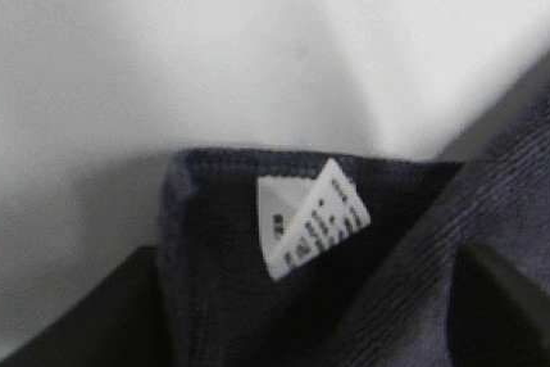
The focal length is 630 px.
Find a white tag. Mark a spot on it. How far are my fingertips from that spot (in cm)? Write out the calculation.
Where the fingertips would meet: at (308, 292), depth ≈ 12.1 cm
White tag: at (330, 212), depth ≈ 13.2 cm
Ahead = object depth - fingertip depth = 13.2 - 12.1 = 1.1 cm
Right of the fingertips ≈ 0.4 cm
Down from the fingertips ≈ -1.4 cm
Distance = √(ahead² + right² + down²) = √(1.1² + 0.4² + (-1.4)²) = 1.8 cm
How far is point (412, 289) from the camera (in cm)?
13.2
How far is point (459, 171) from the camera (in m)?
0.152
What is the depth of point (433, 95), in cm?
15.6
